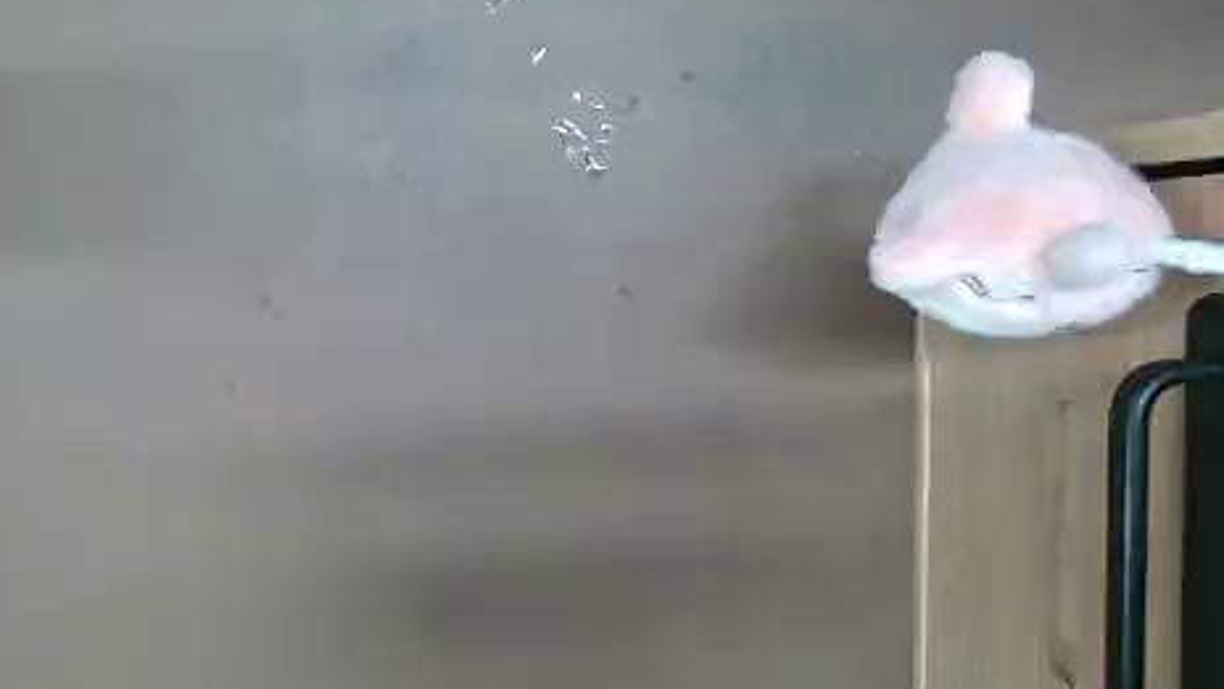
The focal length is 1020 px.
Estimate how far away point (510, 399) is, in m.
0.579
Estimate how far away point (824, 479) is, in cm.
58.6
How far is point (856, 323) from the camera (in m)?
0.570
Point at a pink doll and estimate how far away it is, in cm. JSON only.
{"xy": [1019, 238], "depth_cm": 32.1}
